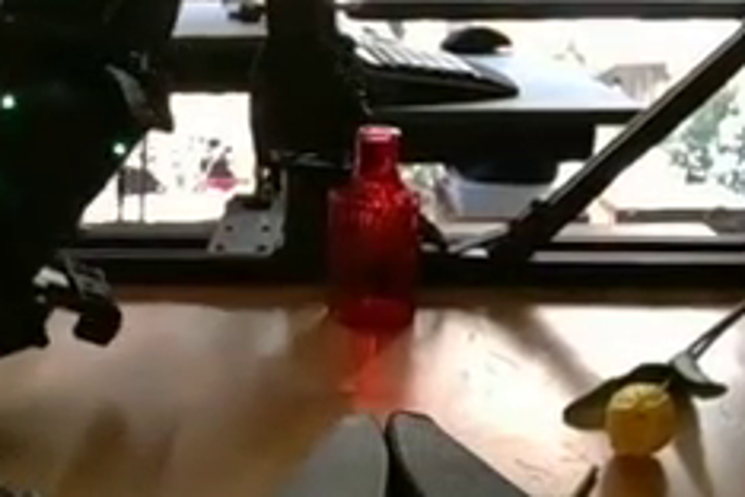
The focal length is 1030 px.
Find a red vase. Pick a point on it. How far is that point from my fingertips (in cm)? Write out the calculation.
Where the fingertips would meet: pixel (388, 458), depth ~ 11.0 cm
Red vase: pixel (370, 208), depth ~ 67.9 cm
Ahead = object depth - fingertip depth = 67.9 - 11.0 = 56.9 cm
Right of the fingertips ~ 4.1 cm
Down from the fingertips ~ -6.5 cm
Total distance = sqrt(ahead**2 + right**2 + down**2) = sqrt(56.9**2 + 4.1**2 + (-6.5)**2) = 57.4 cm
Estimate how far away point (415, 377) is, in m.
0.606
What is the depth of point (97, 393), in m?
0.580
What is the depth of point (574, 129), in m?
1.127
